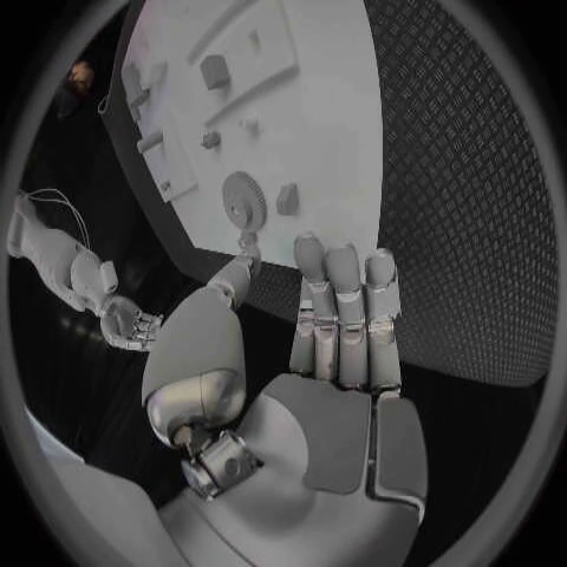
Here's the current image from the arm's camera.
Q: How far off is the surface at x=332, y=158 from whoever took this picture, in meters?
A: I'd say 0.109 m.
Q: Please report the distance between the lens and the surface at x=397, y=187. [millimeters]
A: Approximately 97 mm.
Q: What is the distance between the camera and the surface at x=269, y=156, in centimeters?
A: It's roughly 13.1 cm from the lens.
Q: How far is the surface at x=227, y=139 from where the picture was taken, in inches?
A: I'd say 5.4 in.
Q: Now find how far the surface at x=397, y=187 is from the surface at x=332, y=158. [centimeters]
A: Around 5.4 cm.
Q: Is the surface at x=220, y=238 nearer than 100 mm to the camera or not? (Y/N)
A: N
